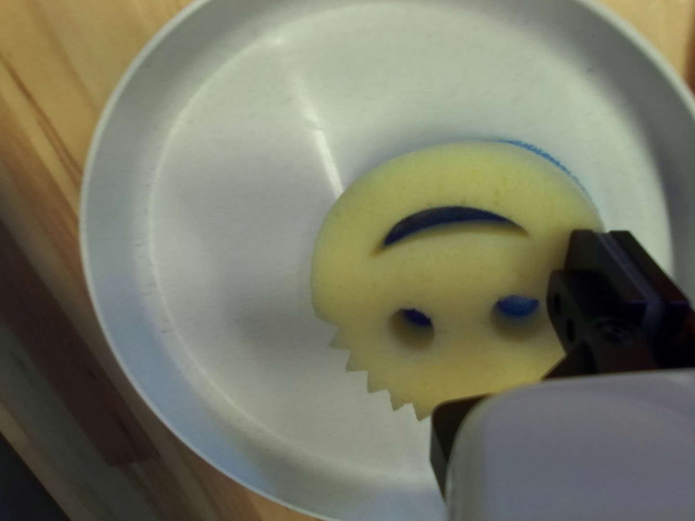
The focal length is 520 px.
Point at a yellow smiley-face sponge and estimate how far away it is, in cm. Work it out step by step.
Location: (432, 260)
Opposite edges: (320, 317), (601, 224)
Span in pixels = √((601 − 320)² + (317 − 224)²) = 296 px
Physical span ≈ 9.4 cm
Depth = focal length × physical span / span in pixels = 520 × 9.4 / 296 = 16.5 cm
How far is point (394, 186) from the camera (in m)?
0.154
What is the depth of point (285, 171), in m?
0.206
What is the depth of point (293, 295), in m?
0.229
